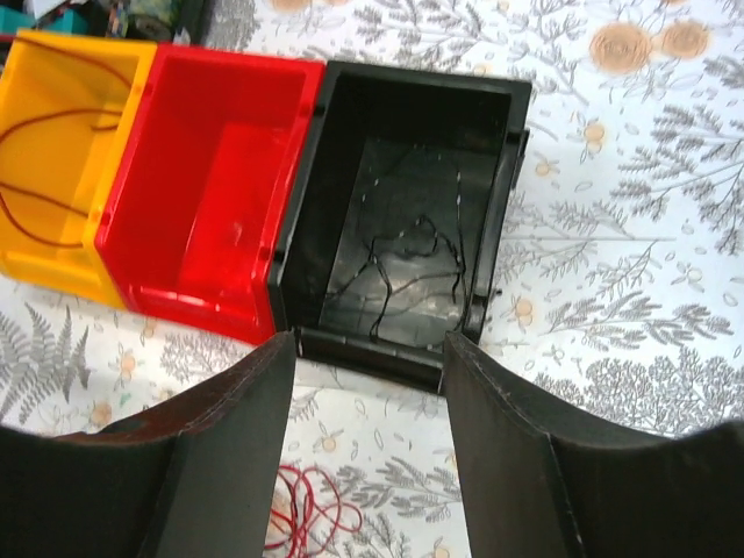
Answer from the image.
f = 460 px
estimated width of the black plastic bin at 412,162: 12cm
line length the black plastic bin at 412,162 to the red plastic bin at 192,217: 18cm
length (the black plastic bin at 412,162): 18cm
